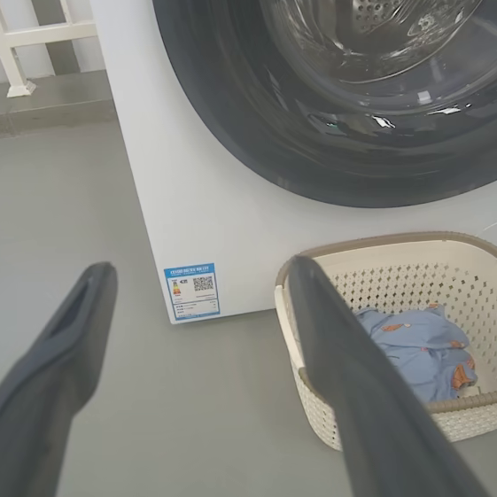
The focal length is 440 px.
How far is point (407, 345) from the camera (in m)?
0.497
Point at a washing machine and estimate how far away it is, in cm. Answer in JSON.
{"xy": [346, 118], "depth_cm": 45.0}
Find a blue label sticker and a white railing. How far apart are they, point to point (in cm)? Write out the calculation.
Blue label sticker: at (193, 291), depth ≈ 58.7 cm
White railing: at (0, 41), depth ≈ 111.1 cm
Offset across the image ≈ 73.4 cm
Depth offset = 111.1 − 58.7 = 52.4 cm
Total distance = √(offset across the image² + depth offset²) = √(73.4² + 52.4²) = 90.2 cm
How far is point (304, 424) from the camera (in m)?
0.523
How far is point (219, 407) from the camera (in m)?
0.549
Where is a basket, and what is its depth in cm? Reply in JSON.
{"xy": [394, 273], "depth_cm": 59.1}
